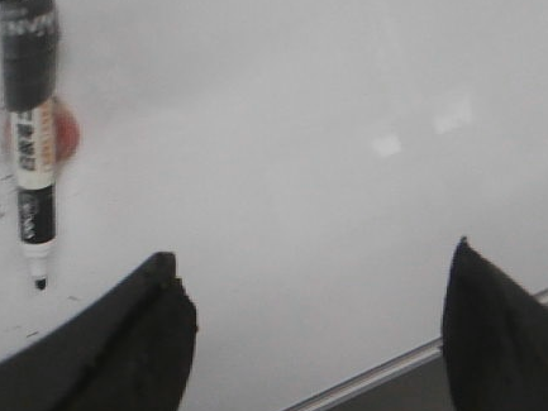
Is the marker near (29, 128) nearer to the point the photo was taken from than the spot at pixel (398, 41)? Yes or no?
yes
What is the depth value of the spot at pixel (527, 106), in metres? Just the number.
0.34
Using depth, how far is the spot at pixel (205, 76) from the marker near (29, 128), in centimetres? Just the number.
8
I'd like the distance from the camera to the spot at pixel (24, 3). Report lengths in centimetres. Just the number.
23
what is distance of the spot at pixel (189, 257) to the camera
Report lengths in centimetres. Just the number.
34
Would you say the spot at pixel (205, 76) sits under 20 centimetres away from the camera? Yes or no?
no
